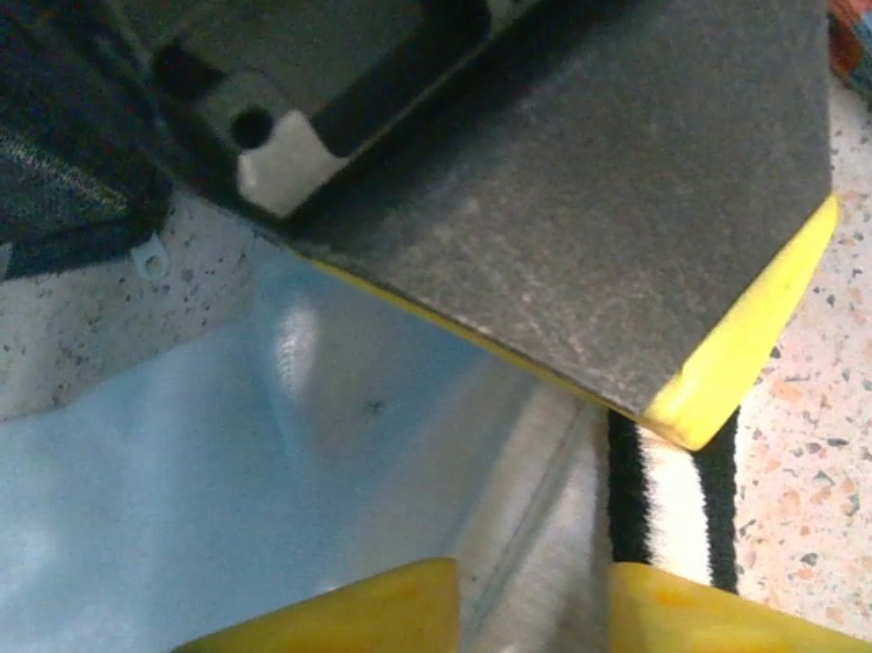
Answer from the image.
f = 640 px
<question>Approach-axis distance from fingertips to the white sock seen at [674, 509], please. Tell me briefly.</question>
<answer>Approx. 1.7 cm.</answer>
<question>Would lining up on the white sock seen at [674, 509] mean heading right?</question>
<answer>yep</answer>
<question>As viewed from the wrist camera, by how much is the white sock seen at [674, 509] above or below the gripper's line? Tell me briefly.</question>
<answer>0.2 cm up.</answer>
